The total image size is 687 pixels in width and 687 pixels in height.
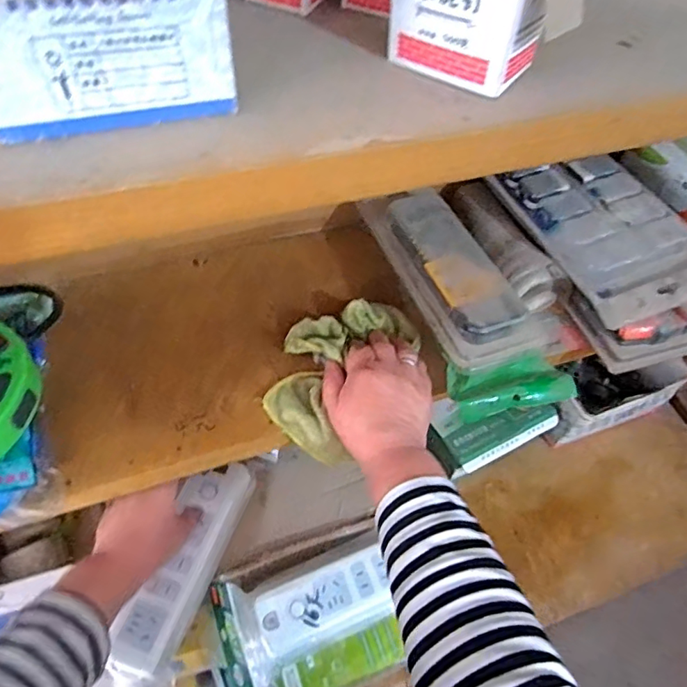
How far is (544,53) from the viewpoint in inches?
12.17

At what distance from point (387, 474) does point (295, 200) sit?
0.738 ft

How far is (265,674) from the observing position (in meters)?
0.55

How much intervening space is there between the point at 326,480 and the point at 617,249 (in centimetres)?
38.3

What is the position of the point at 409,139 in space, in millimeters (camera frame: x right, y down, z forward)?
(33, -100, 253)

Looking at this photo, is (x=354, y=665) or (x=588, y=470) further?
(x=588, y=470)

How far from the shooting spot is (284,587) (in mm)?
545

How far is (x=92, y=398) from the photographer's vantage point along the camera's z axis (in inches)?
18.44

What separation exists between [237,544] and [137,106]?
441 mm

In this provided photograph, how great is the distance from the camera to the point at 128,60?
0.734 feet

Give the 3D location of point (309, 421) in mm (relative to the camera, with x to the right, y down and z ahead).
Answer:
(-30, 69, 451)

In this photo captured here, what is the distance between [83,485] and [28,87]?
309 millimetres

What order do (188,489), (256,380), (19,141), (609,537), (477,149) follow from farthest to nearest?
(609,537) > (188,489) > (256,380) > (477,149) > (19,141)

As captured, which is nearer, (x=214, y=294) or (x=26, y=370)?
(x=26, y=370)

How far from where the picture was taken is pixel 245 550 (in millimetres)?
538

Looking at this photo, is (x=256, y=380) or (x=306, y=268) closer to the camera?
(x=256, y=380)

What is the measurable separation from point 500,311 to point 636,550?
0.46m

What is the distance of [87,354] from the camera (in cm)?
49.3

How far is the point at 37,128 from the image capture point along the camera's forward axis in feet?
0.76

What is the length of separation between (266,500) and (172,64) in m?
0.46

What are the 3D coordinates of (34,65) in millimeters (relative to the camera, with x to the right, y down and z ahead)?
(-128, -115, 213)

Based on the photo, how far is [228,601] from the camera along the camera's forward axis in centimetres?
53.6

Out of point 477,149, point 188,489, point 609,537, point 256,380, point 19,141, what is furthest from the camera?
point 609,537
